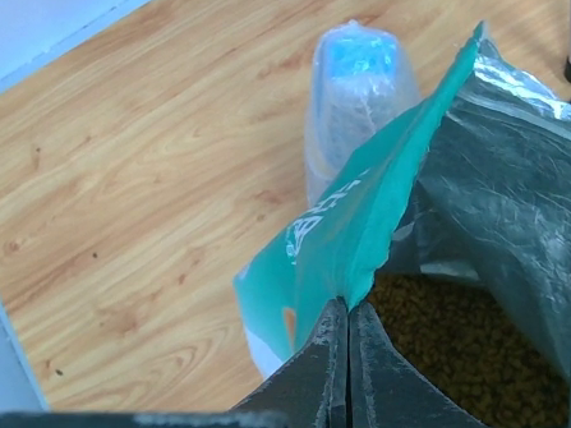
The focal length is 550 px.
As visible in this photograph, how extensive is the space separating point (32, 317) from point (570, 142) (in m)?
0.538

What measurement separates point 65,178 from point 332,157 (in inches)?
12.79

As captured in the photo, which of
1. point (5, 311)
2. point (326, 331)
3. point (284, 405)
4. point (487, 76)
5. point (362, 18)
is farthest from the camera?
point (5, 311)

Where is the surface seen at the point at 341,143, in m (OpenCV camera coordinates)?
(0.036, -0.044, 0.351)

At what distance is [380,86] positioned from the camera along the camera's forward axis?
0.309 m

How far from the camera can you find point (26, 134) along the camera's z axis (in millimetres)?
601

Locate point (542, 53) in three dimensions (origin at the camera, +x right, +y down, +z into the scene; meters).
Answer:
(0.234, -0.147, 0.485)

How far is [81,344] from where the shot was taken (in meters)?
0.555

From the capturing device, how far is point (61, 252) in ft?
1.881

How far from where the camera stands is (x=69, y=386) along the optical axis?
55.2 cm

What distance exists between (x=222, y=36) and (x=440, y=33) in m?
0.211

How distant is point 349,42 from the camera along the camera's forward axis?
31.2cm

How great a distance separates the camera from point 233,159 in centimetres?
54.3

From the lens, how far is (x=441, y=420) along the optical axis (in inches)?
2.89

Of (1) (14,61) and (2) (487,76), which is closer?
(2) (487,76)

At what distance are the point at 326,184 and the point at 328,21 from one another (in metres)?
0.204

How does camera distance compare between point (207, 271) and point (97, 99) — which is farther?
point (97, 99)

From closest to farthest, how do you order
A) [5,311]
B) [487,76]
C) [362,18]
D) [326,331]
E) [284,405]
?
[284,405] → [326,331] → [487,76] → [362,18] → [5,311]

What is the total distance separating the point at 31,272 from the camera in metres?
0.578

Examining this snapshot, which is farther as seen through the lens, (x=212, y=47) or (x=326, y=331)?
(x=212, y=47)

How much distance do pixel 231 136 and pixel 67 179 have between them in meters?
0.174

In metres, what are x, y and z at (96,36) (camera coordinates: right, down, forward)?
(-0.189, -0.179, 0.598)
